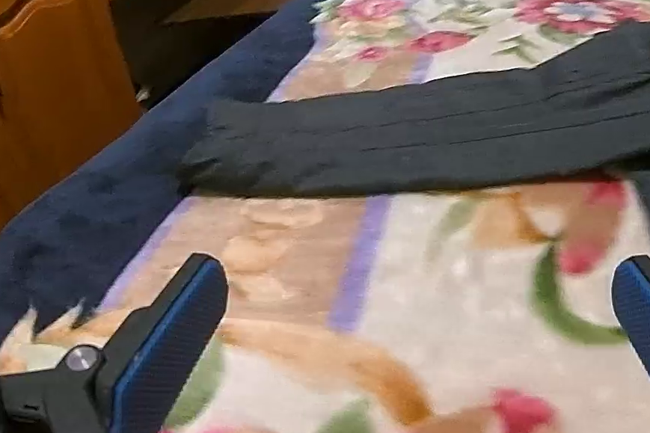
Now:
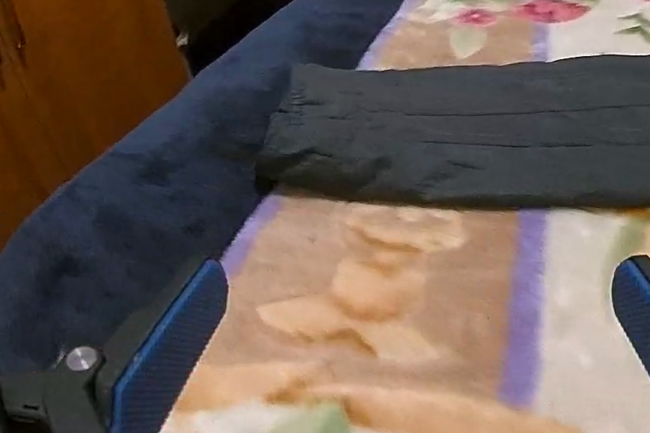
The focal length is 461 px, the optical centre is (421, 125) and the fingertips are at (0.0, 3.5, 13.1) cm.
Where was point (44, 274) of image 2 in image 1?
[20, 256]
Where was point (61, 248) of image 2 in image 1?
[34, 239]
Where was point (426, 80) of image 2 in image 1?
[315, 106]
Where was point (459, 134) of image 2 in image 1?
[331, 142]
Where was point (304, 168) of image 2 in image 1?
[209, 173]
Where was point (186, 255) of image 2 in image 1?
[123, 239]
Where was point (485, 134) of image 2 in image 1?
[352, 142]
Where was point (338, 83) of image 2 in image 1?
[245, 113]
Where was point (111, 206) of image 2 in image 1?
[72, 209]
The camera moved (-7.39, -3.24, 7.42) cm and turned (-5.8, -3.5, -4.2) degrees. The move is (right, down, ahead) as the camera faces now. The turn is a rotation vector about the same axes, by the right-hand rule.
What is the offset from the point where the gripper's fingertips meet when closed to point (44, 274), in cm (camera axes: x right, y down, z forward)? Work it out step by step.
In image 1: (20, 256)
Lens distortion: large, but it has little effect on this depth
With the camera's turn undone = (20, 256) rotated by (5.8, 3.5, 4.2) degrees = (68, 175)
Parallax in y = 175 - 274 = -99 px
Pixels from centre = 175 - 125 = 50 px
Depth = (focal length * move down - pixels from centre * move ahead) / parallax = (461 * (-3.24) - 50 * 7.42) / (-99) = (-1493.64 - 371) / (-99) = -1864.64 / (-99) = 18.8 cm
Right of the camera ~ -21.8 cm
Down from the camera ~ 8.6 cm
Offset = (right, down, depth) - fingertips = (-21.8, 8.6, 18.8) - (0.0, 3.5, 13.1) = (-21.8, 5.1, 5.7) cm
If I closed now, would that point be between the fingertips? no
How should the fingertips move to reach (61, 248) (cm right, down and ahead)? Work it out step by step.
In image 1: (34, 239)
Lens distortion: large, but it has little effect on this depth
With the camera's turn undone = (34, 239) rotated by (5.8, 3.5, 4.2) degrees = (80, 161)
Parallax in y = 161 - 248 = -87 px
Pixels from centre = 161 - 125 = 36 px
Depth = (focal length * move down - pixels from centre * move ahead) / parallax = (461 * (-3.24) - 36 * 7.42) / (-87) = (-1493.64 - 267.12) / (-87) = -1760.76 / (-87) = 20.2 cm
Right of the camera ~ -21.2 cm
Down from the camera ~ 7.2 cm
Offset = (right, down, depth) - fingertips = (-21.2, 7.2, 20.2) - (0.0, 3.5, 13.1) = (-21.2, 3.7, 7.1) cm
If I closed now, would that point be between the fingertips? no
